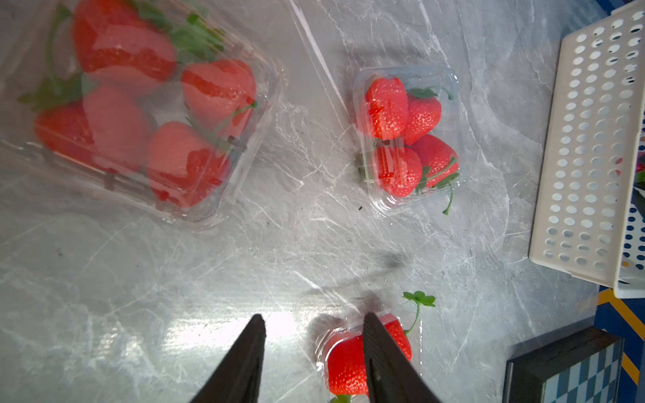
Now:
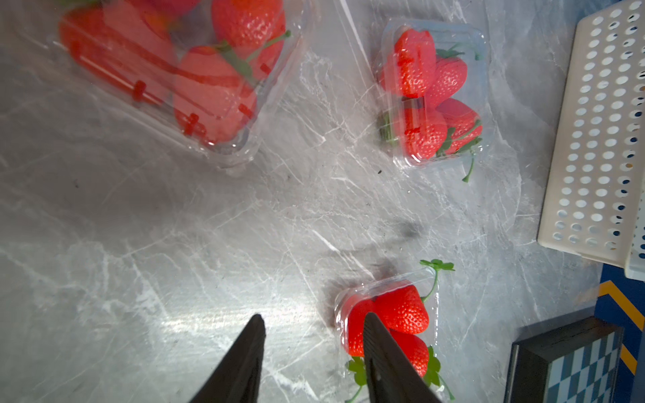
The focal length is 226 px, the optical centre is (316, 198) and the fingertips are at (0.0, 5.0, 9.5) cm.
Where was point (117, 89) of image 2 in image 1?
[90, 176]
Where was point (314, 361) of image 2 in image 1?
[300, 396]
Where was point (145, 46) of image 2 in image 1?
[115, 135]
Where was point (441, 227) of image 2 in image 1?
[427, 255]
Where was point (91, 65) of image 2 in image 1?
[65, 158]
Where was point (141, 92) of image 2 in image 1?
[113, 176]
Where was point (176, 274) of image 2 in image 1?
[160, 326]
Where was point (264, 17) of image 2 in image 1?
[231, 92]
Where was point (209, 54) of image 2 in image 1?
[179, 132]
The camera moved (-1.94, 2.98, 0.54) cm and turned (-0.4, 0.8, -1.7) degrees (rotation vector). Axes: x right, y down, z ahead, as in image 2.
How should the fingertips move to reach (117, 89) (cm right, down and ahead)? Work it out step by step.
Same point in image 1: (90, 176)
Lens distortion: small
Without the rotation = (90, 176) rotated by (0.4, -0.8, 1.7) degrees = (84, 167)
Disparity in y = 167 - 89 = 78 px
Pixels from centre = 167 - 198 = -31 px
Depth = (focal length × move down - pixels from centre × move ahead) / disparity = (226 × 2.98 - (-31) × 0.54) / 78 = (673.48 - (-16.74)) / 78 = 690.22 / 78 = 8.8 cm
Right of the camera ≈ -7.8 cm
Down from the camera ≈ -4.0 cm
From the fingertips = (right, down, depth) - fingertips = (-7.8, -4.0, 8.8) - (0.0, 5.0, 9.5) = (-7.8, -9.0, -0.7) cm
If I closed now, would that point be between the fingertips? no
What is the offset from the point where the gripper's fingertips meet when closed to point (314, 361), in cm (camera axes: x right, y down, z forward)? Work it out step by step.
Same point in image 1: (300, 396)
Lens distortion: small
Without the rotation = (300, 396) rotated by (0.4, -0.8, 1.7) degrees = (291, 393)
Disparity in y = 393 - 361 = 32 px
Pixels from centre = 393 - 198 = 195 px
Depth = (focal length × move down - pixels from centre × move ahead) / disparity = (226 × 2.98 - 195 × 0.54) / 32 = (673.48 - 105.3) / 32 = 568.18 / 32 = 17.8 cm
Right of the camera ≈ -0.2 cm
Down from the camera ≈ 12.0 cm
From the fingertips = (right, down, depth) - fingertips = (-0.2, 12.0, 17.8) - (0.0, 5.0, 9.5) = (-0.2, 7.0, 8.3) cm
If I closed now, would that point be between the fingertips? no
